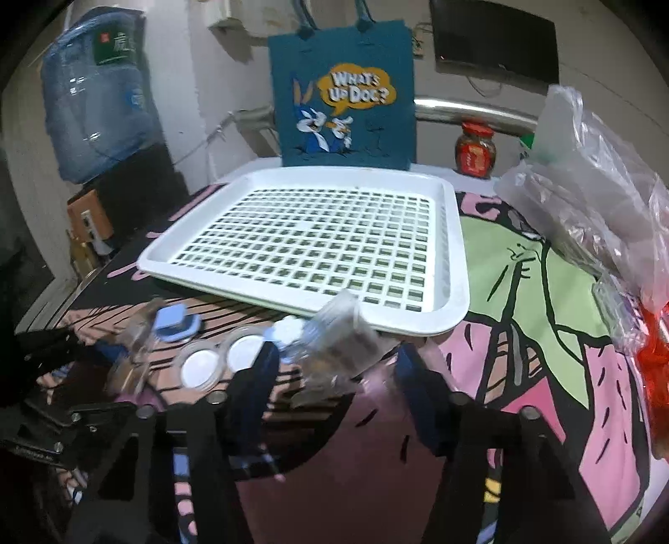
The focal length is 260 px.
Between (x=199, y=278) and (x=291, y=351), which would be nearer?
(x=291, y=351)

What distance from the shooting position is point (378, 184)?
1.084ft

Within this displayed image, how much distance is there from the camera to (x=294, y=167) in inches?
14.26

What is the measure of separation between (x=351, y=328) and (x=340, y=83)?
1.441ft

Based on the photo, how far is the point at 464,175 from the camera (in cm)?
41.6

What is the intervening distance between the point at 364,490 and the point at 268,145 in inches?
31.69

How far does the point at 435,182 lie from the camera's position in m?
0.299

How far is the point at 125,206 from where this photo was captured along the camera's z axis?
0.373m

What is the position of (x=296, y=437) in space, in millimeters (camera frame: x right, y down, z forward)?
(-23, 90, 126)

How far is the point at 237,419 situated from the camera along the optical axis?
2.80 inches

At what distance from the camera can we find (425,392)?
82 mm

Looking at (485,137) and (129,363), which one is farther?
(485,137)

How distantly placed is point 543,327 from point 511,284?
5.3 centimetres

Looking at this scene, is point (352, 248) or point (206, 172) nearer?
point (352, 248)

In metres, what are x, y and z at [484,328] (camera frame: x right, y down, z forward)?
(0.111, 0.036, 0.168)

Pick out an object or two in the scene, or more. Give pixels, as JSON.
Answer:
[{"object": "water jug", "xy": [96, 96]}]

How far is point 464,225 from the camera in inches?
10.78

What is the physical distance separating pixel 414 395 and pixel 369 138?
434mm
